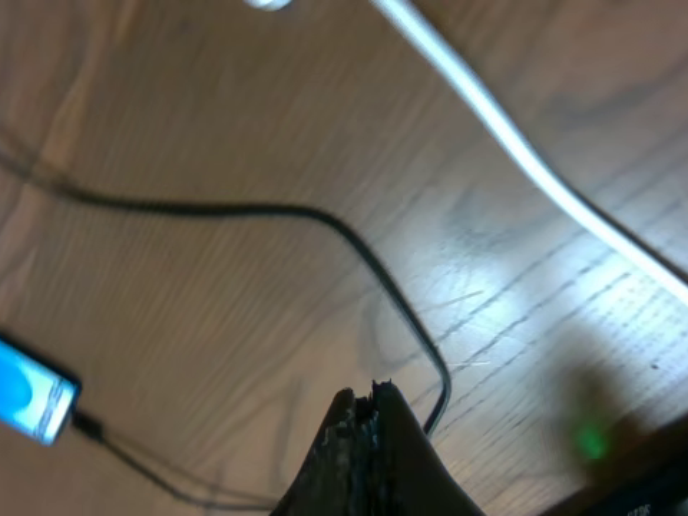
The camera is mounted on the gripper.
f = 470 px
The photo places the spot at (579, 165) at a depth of 21.8 centimeters.
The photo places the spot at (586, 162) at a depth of 21.7 centimeters.
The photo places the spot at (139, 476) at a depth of 37.0 centimeters.
